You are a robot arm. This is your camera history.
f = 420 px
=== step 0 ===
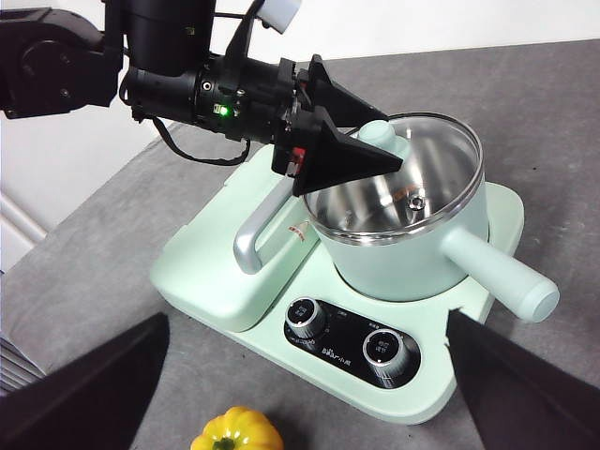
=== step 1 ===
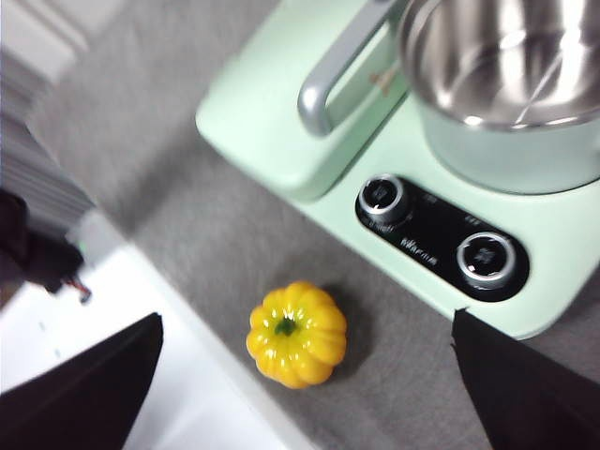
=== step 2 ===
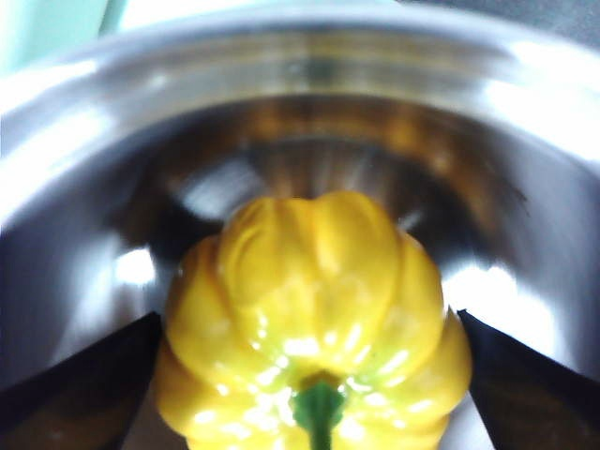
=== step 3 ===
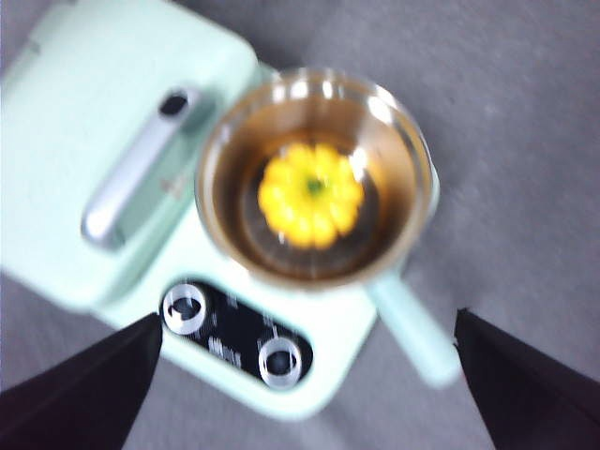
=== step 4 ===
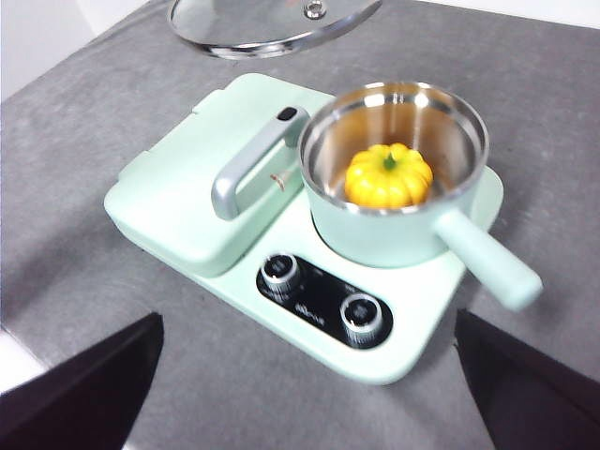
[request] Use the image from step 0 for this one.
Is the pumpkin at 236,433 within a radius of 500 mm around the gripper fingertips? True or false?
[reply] True.
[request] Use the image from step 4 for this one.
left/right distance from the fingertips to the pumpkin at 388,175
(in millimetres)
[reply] 72 mm to the right.
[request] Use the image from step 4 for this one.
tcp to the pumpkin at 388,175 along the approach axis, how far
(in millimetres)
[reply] Around 263 mm.
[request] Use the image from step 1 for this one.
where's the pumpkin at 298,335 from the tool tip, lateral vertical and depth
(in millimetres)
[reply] 7 mm to the left, 122 mm down, 163 mm forward.
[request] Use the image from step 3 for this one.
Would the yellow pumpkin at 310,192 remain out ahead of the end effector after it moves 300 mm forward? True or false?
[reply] False.
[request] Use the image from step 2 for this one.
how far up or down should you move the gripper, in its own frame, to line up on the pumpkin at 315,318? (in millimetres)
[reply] 25 mm up.
